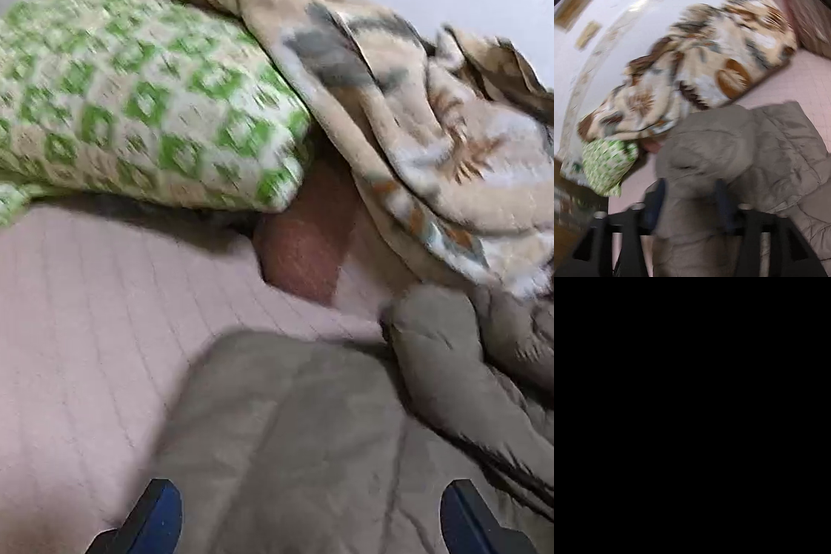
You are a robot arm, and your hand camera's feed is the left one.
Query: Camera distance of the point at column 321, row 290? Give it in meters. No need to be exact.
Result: about 0.50 meters
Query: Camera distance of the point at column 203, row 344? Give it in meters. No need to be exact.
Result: about 0.38 meters
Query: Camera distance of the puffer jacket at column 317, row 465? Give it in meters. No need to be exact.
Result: about 0.20 meters
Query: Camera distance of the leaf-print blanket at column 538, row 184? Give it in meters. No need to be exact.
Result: about 0.44 meters
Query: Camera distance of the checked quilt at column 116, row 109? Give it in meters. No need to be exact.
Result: about 0.39 meters
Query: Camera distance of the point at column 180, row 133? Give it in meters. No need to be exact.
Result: about 0.38 meters
